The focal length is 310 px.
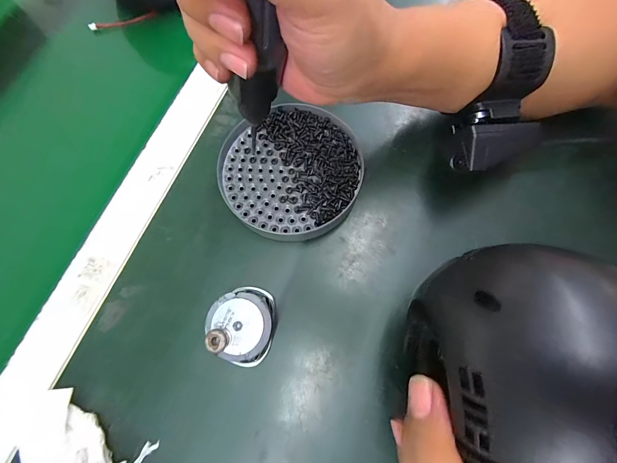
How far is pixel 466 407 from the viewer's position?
107 millimetres

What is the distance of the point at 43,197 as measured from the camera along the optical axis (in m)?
0.460

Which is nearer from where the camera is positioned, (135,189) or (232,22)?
(232,22)

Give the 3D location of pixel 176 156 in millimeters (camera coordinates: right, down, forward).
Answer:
(-114, -65, 268)

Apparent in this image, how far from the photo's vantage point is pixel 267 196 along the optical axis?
24.6cm

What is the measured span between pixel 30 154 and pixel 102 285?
35.7cm

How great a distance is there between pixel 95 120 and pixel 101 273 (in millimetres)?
371

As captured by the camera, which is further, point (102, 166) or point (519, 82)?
point (102, 166)

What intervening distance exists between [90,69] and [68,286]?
0.394 m

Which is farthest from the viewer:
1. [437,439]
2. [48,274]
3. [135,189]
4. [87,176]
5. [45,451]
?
[87,176]

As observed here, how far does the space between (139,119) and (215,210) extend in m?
0.380

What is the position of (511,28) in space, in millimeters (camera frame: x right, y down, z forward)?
(116, -116, 176)

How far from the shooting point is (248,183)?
249 millimetres

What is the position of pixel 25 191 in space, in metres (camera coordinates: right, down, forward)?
(-0.408, -0.058, 0.445)

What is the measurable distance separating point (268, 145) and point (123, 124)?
15.32 inches

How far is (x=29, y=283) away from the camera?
0.422m

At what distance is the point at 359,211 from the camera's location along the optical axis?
25.1 centimetres

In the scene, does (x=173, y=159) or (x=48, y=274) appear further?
(x=48, y=274)

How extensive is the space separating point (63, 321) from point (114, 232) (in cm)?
7.4

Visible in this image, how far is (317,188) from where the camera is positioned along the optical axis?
0.798ft

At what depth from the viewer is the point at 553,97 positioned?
0.228m

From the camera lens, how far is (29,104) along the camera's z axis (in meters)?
0.437

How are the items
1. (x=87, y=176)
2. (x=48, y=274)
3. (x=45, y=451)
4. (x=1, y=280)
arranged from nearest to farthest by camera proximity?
(x=45, y=451), (x=1, y=280), (x=48, y=274), (x=87, y=176)
